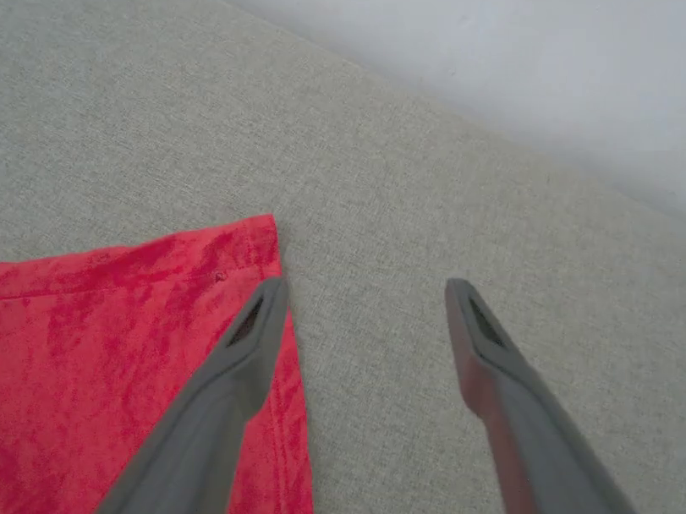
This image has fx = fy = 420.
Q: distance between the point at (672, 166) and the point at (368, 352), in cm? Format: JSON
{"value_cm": 38.3}

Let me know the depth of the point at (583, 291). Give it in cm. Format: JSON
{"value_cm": 28.1}

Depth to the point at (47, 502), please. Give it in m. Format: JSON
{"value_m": 0.197}

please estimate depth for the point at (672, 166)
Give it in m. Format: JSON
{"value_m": 0.394}

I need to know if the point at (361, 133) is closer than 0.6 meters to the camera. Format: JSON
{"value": true}

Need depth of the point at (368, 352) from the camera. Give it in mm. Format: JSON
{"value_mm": 239}

